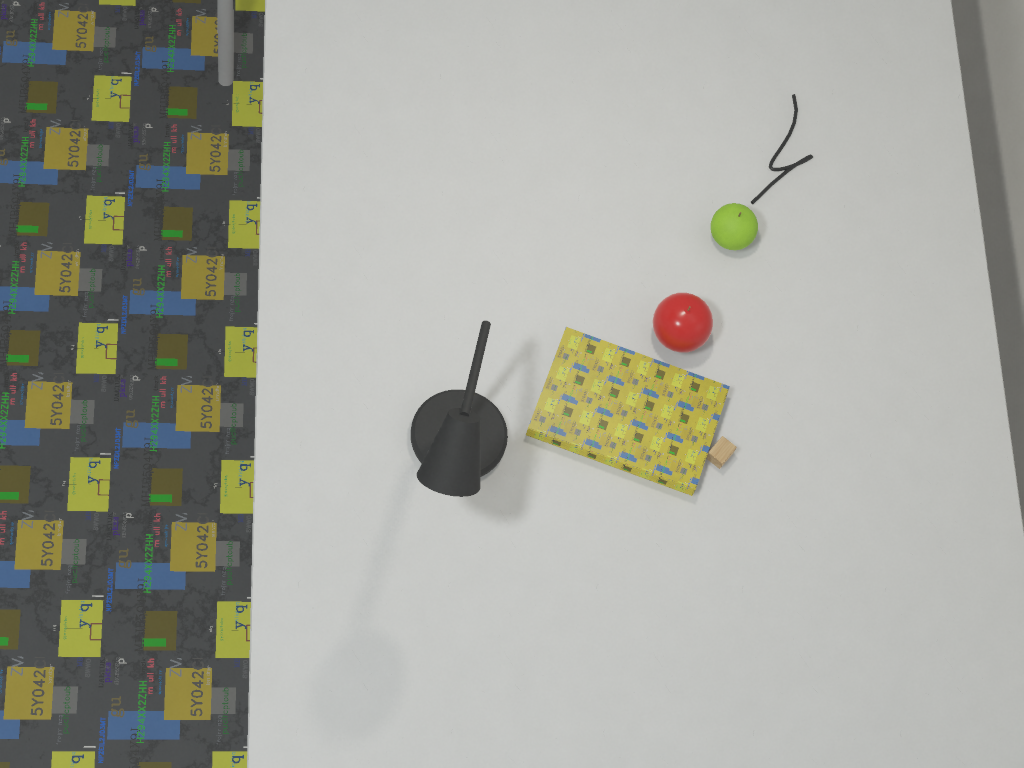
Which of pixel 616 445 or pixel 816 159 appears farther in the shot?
pixel 816 159

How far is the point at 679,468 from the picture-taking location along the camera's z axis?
2843 mm

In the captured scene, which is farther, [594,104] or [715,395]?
[594,104]

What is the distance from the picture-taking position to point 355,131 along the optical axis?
119.22 inches

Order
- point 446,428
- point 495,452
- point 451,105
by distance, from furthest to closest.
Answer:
point 451,105 → point 495,452 → point 446,428

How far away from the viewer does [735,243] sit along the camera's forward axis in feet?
9.776

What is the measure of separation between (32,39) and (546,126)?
1.332 meters

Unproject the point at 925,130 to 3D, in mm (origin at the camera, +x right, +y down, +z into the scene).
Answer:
(618, -379, 3146)

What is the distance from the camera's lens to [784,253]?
302.9 centimetres

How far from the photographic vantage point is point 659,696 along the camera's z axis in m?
2.733

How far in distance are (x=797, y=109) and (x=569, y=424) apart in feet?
2.102

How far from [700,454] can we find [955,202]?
1.938 ft

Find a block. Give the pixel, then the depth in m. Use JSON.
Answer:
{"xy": [721, 452], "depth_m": 2.865}

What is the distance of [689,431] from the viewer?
286.8 centimetres

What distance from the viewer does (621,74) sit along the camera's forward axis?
3123 millimetres

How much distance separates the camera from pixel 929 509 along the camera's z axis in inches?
113.75

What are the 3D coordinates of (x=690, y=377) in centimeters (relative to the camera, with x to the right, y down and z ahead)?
(24.6, -0.9, 290.2)

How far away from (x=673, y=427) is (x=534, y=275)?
300mm
